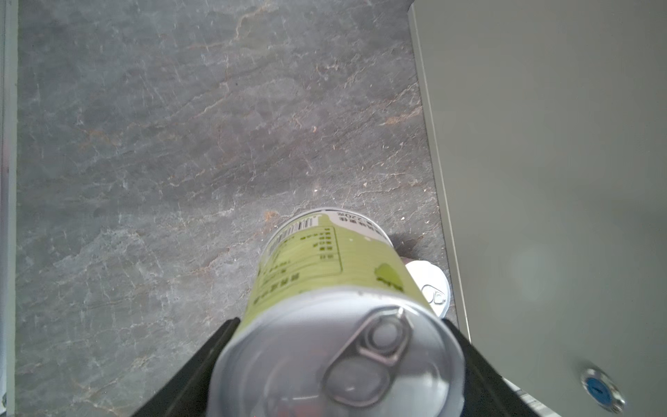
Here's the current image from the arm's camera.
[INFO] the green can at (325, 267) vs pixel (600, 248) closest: green can at (325, 267)
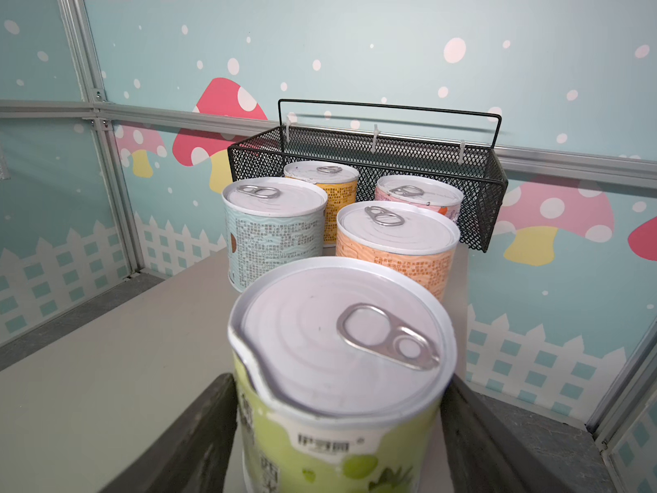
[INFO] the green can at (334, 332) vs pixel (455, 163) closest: green can at (334, 332)
